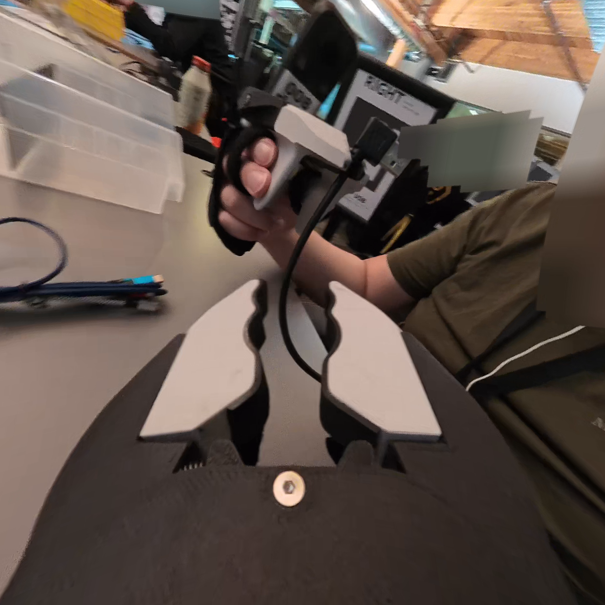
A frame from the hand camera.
### I need the actual distance from the spot at (243, 312) to the spot at (52, 136), not the on-screen one. A rough figure will do. Tell me briefly.
The 3D distance between the spot at (243, 312) and the spot at (52, 136) comes to 30cm.

### I need the actual distance from the spot at (175, 421) to the spot at (36, 475), not the on-screen one. A rough figure will do. Tell me briefly.
The 3D distance between the spot at (175, 421) and the spot at (36, 475) comes to 12cm.

### I need the actual distance from the spot at (229, 71) to the spot at (145, 572), not the on-screen one. A rough figure will do. Tell me briefly.
The 3D distance between the spot at (229, 71) and the spot at (145, 572) comes to 232cm.

